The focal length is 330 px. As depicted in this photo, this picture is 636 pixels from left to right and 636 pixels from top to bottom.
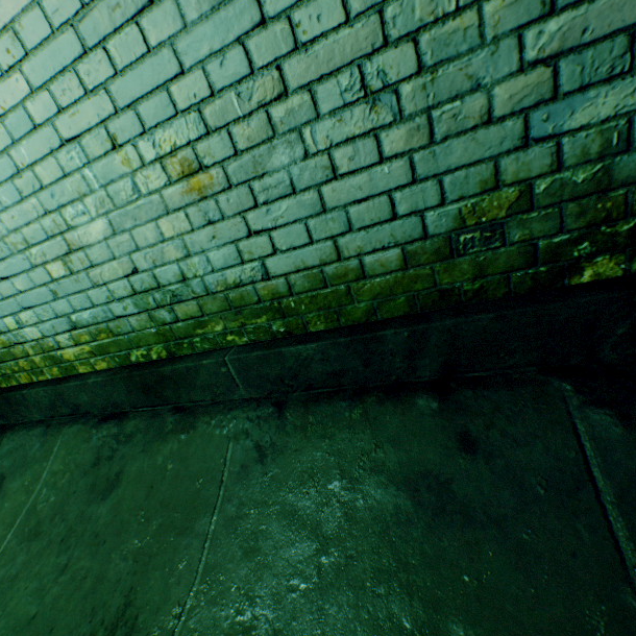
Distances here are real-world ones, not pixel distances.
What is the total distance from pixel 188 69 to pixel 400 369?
1271 millimetres

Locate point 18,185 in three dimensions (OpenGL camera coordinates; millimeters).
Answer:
(-1342, 593, -1484)

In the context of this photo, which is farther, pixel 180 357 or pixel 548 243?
pixel 180 357

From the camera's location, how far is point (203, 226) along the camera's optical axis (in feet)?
4.42

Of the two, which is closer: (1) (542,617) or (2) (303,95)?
(1) (542,617)

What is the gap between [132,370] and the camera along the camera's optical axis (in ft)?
5.79

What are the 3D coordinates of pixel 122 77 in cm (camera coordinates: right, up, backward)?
(-68, 83, -116)

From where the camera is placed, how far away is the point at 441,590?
886 millimetres

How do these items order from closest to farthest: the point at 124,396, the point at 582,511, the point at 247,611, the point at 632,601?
the point at 632,601 < the point at 582,511 < the point at 247,611 < the point at 124,396

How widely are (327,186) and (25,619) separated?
201 cm

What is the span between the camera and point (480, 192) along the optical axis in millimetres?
1051

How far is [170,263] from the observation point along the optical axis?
1.47 meters

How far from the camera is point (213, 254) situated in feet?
4.59

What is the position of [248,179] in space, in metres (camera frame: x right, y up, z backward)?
(-0.25, 0.50, -1.21)

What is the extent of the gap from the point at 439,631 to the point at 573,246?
45.2 inches

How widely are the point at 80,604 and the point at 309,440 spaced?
3.47 feet

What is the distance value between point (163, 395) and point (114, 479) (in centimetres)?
44

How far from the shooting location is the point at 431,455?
1098 mm

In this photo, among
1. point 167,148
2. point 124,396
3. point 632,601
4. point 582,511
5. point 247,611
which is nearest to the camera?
point 632,601

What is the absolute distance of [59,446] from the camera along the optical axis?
1.90 m

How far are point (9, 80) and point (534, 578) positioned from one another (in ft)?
7.70

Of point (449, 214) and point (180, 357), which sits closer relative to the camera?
point (449, 214)

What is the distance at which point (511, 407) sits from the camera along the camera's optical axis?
1077 millimetres
